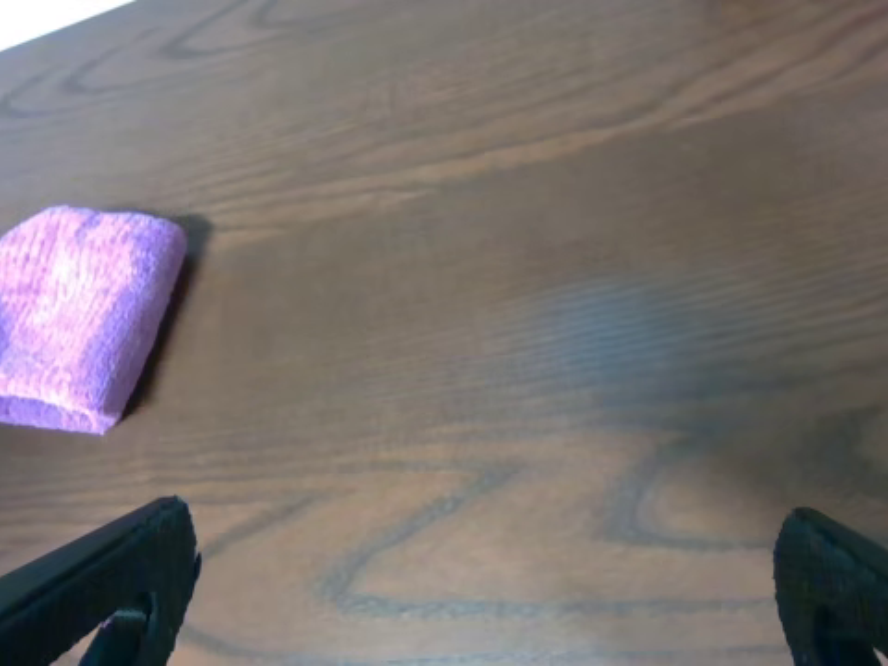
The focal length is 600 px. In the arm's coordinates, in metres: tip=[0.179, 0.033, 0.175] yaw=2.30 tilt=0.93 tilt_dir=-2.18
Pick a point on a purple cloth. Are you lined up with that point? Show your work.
Purple cloth: at (37, 339)
Spot straight below the gripper: (609, 603)
Error right in the picture ≈ -0.332 m
Error up in the picture ≈ 0.148 m
Picture right, in the arm's axes = (cos(yaw), sin(yaw)) = (cos(2.30), sin(2.30)) = (-0.666, 0.746)
Picture up, in the arm's axes = (-sin(yaw), cos(yaw)) = (-0.746, -0.666)
Move = error right · picture right + error up · picture up = -0.332 · (-0.666, 0.746) + 0.148 · (-0.746, -0.666) = (0.111, -0.346) m
Target = tip + move = (0.179, 0.033) + (0.111, -0.346) = (0.290, -0.313) m
Distance to move = √(0.111² + (-0.346)²) = 0.363 m
Lined up (within 0.02 m)? 0.363 ≥ 0.02, so no
